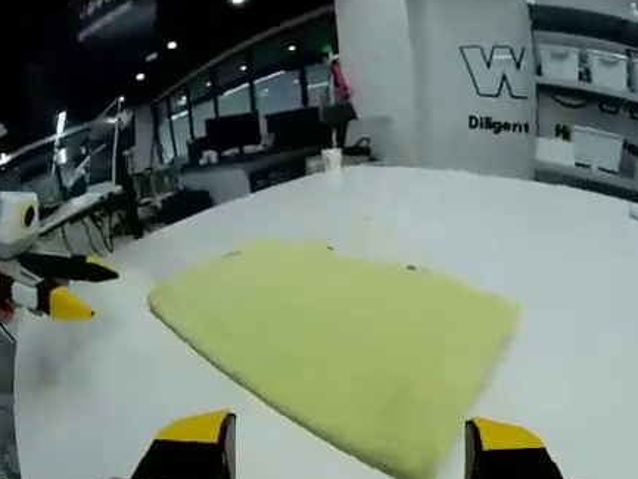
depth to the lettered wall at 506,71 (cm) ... 190.7
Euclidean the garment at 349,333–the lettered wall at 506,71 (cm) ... 263.6
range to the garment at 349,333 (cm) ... 25.0
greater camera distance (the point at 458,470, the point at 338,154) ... point at 338,154
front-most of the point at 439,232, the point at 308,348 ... point at 308,348
